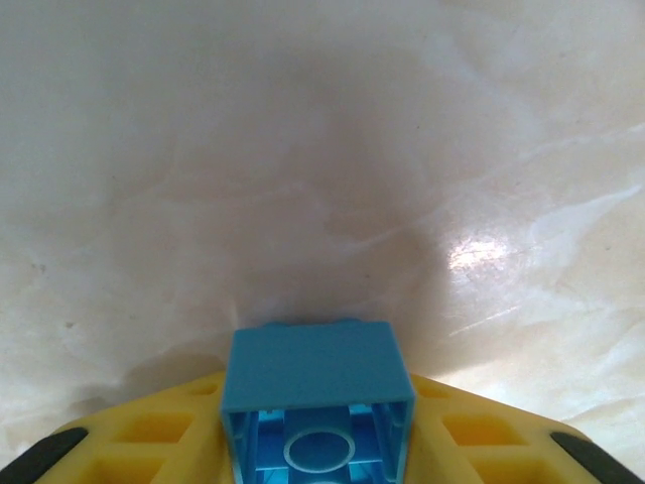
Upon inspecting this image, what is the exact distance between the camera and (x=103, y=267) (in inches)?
2.96

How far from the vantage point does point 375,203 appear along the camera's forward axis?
0.072m

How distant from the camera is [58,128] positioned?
0.206ft

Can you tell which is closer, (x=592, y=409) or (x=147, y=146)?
(x=147, y=146)

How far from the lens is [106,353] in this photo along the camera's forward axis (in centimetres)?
8.5

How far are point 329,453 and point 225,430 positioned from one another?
0.023 m

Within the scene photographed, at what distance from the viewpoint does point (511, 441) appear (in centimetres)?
6.5

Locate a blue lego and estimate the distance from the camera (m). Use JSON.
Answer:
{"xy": [313, 368], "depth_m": 0.070}

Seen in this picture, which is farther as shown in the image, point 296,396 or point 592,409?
point 592,409

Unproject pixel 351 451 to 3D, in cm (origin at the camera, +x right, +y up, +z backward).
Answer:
(0.7, -3.9, -7.4)

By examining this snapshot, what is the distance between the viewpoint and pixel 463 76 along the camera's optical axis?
0.206ft

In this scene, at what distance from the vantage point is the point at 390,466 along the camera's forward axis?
0.075 m

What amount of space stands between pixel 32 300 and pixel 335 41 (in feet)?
0.245

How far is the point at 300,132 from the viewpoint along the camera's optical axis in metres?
0.066

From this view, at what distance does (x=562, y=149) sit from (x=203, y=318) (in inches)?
2.98

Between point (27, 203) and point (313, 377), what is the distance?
5.8cm

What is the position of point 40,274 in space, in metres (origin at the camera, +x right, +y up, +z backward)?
(-0.053, -0.006, -0.075)
